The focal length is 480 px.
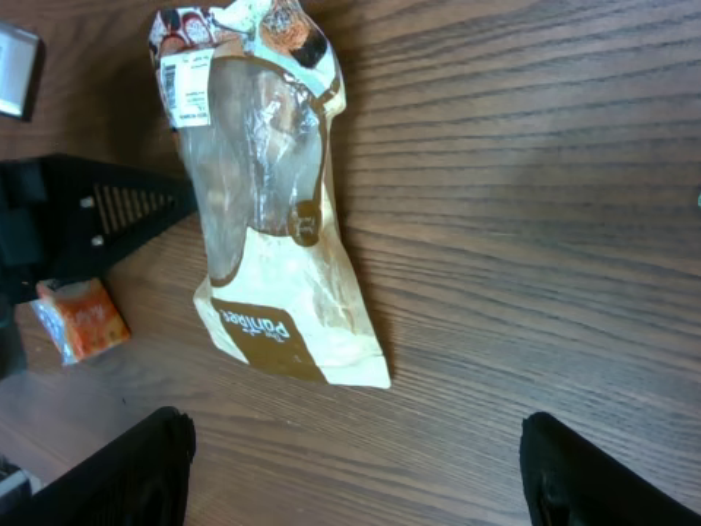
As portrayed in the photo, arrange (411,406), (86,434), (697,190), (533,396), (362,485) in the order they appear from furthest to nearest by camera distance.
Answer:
1. (86,434)
2. (362,485)
3. (411,406)
4. (533,396)
5. (697,190)

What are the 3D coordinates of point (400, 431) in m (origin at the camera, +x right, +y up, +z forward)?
(0.032, -0.106, 0.296)

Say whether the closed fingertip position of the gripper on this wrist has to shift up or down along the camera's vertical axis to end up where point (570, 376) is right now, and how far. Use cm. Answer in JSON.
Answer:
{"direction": "down", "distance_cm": 2.1}

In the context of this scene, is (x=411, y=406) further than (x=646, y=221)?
Yes

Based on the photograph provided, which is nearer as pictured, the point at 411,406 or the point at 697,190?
the point at 697,190

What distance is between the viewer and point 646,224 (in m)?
0.193

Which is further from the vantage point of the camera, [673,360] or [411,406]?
[411,406]

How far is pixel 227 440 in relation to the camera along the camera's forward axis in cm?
39.9

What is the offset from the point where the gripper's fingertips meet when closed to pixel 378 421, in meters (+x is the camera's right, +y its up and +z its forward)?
(0.015, -0.067, 0.208)

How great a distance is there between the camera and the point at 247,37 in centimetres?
23.5

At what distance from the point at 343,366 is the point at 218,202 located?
0.396 feet

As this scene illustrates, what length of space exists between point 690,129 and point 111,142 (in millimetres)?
361

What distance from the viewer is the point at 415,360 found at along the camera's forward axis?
0.274 metres

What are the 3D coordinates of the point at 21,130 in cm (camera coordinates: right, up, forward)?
(-28.7, 11.6, 42.0)

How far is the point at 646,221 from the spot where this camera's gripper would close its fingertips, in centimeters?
16.3

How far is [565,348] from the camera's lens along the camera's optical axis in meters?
0.226

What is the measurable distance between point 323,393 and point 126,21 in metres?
0.280

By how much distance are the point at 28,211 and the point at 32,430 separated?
0.528 meters

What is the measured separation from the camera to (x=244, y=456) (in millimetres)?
393

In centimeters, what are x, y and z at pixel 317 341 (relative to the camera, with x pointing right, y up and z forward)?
(-1.9, -4.5, 27.6)

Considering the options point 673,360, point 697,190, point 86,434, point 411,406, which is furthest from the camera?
point 86,434

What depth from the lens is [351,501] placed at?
34.1 centimetres

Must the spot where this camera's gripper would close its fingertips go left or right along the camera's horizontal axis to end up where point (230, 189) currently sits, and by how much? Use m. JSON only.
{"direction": "left", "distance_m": 0.070}

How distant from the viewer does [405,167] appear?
0.241 meters

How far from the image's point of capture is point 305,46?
0.222m

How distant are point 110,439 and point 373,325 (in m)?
0.386

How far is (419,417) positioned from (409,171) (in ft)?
0.482
